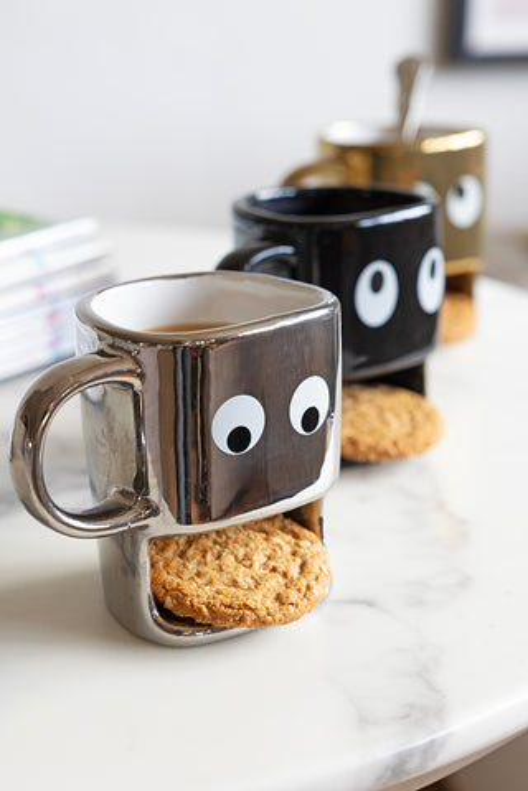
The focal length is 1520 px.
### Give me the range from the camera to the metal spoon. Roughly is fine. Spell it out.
ninety-two centimetres

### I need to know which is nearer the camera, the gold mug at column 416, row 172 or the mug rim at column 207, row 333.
the mug rim

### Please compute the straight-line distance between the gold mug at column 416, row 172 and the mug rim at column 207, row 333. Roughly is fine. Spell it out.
thirty-five centimetres

